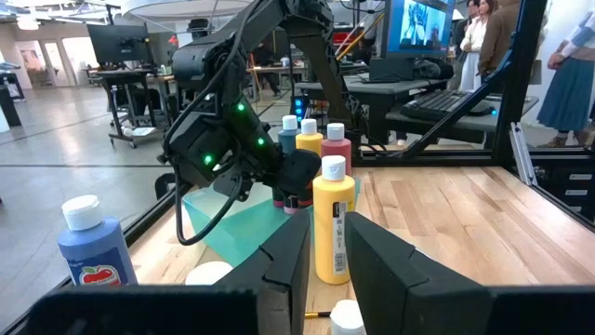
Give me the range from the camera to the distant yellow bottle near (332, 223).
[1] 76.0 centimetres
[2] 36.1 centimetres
2
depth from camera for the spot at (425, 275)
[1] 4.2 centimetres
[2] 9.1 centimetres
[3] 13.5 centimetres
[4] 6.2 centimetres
4
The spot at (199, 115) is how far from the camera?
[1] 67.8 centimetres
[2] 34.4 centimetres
2
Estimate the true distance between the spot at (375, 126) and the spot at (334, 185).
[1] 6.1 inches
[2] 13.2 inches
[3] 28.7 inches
3
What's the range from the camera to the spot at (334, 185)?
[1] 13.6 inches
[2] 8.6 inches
1
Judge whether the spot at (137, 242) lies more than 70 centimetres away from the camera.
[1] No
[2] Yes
1
